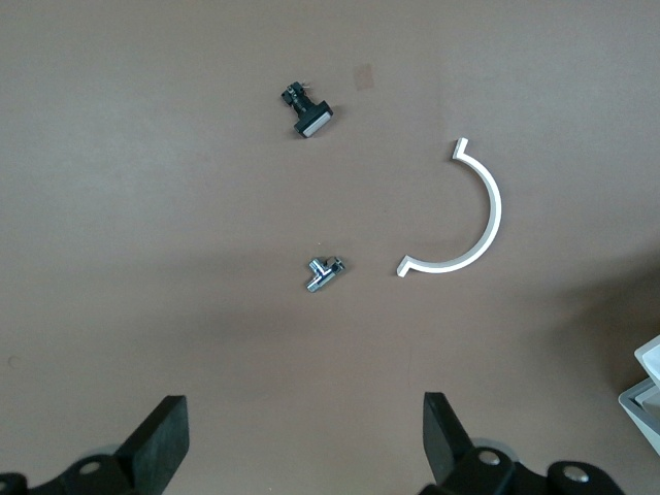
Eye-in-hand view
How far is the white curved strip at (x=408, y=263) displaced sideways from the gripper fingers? Right by 11 centimetres.
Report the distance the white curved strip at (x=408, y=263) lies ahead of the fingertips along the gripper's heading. Approx. 37 centimetres.
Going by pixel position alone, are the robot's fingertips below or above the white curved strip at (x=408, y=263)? Below.
